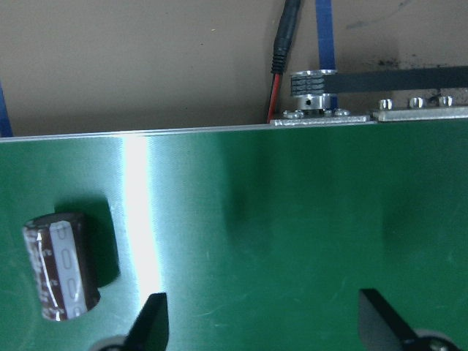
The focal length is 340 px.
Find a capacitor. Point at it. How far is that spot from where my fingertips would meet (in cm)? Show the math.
Where the fingertips would meet: at (261, 300), depth ≈ 16.0 cm
Capacitor: at (55, 240), depth ≈ 18.0 cm
Ahead = object depth - fingertip depth = 18.0 - 16.0 = 2.0 cm
Right of the fingertips ≈ -10.8 cm
Down from the fingertips ≈ -2.4 cm
Straight-line distance = √(ahead² + right² + down²) = √(2.0² + (-10.8)² + (-2.4)²) = 11.2 cm
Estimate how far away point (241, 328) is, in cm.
19.7
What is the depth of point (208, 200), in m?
0.18
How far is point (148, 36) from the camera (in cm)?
23.4
